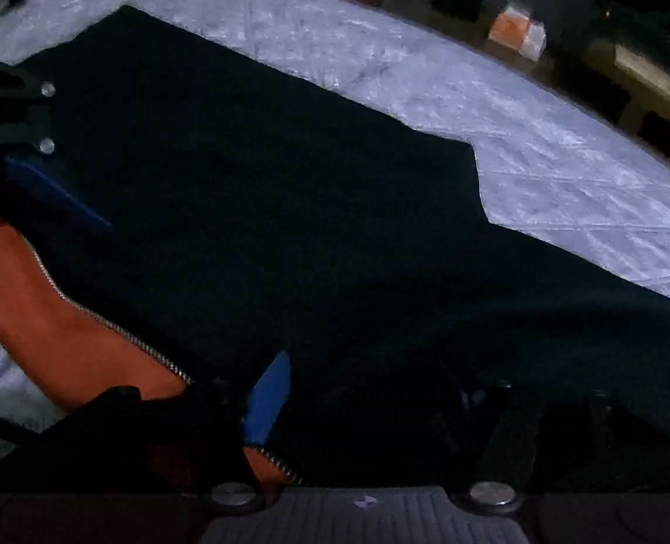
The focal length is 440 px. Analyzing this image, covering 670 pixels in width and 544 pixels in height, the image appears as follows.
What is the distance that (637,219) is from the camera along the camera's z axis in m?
0.267

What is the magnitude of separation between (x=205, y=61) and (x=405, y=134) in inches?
6.28

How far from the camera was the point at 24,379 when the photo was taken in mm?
127

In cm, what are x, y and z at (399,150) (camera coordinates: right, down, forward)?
(3.7, -7.2, 25.1)

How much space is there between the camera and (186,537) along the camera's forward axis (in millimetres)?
48

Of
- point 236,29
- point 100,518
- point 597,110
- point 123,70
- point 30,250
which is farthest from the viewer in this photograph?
point 597,110

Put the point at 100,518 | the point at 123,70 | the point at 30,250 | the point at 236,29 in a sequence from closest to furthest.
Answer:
the point at 100,518 < the point at 30,250 < the point at 123,70 < the point at 236,29

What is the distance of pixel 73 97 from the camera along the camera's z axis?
24.1 centimetres

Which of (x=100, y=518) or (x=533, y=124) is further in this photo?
(x=533, y=124)

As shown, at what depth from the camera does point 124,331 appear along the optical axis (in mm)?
141

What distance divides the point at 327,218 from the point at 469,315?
0.272 ft

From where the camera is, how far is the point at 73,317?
0.474 ft

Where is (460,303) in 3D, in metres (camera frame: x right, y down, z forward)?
(0.047, 0.012, 0.162)

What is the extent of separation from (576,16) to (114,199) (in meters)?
1.157

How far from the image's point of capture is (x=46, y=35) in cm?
30.7

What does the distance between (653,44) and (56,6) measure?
3.433ft

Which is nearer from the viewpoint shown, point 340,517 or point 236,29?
point 340,517

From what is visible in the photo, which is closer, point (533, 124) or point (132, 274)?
point (132, 274)

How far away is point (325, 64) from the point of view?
0.318 metres

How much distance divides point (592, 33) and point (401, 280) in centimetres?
109.9

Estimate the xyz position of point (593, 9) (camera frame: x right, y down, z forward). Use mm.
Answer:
(638, -672, 821)

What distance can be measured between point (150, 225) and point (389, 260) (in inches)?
4.27

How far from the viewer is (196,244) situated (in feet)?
0.589
